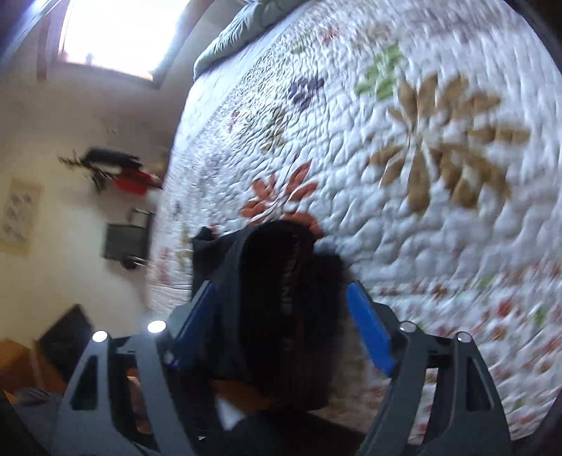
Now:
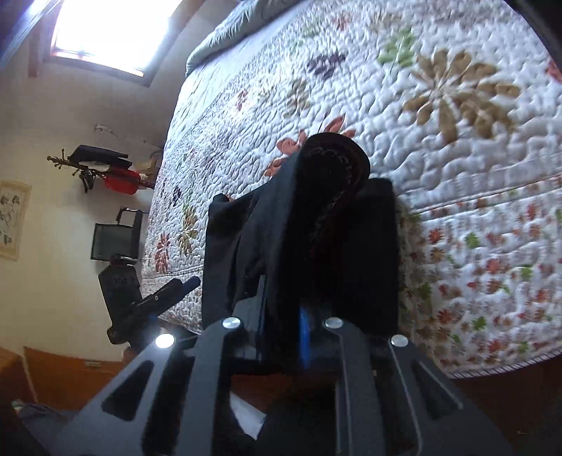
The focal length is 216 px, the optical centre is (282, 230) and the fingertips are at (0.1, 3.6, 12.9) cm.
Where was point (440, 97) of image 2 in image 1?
[417, 146]
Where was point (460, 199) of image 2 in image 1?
[417, 280]
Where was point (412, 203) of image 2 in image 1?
[362, 277]
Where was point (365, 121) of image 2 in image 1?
[328, 173]
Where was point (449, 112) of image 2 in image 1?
[424, 170]
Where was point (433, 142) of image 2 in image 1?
[395, 211]
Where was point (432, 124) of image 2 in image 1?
[400, 186]
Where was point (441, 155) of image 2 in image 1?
[402, 229]
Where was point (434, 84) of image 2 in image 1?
[413, 126]
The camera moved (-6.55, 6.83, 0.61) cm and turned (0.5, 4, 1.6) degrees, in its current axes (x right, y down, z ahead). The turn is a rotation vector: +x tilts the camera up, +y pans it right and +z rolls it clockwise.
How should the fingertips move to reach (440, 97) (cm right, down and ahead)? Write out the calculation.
Same point in image 1: (417, 146)
Lens distortion: too large to triangulate
Depth ≈ 14.8 cm
Right of the camera ≈ 16.8 cm
Down from the camera ≈ -14.0 cm
From the fingertips = (right, down, depth) - fingertips = (16.8, -14.0, 14.8) - (0.1, 3.6, 12.9) = (16.7, -17.6, 1.9) cm
Between the fingers? no
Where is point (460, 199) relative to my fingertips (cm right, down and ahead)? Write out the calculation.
Same point in image 1: (417, 280)
Lens distortion: too large to triangulate
Depth ≈ 14.0 cm
Right of the camera ≈ 15.6 cm
Down from the camera ≈ -2.7 cm
From the fingertips = (right, down, depth) - fingertips = (15.6, -2.7, 14.0) - (0.1, 3.6, 12.9) = (15.5, -6.3, 1.1) cm
Between the fingers? no
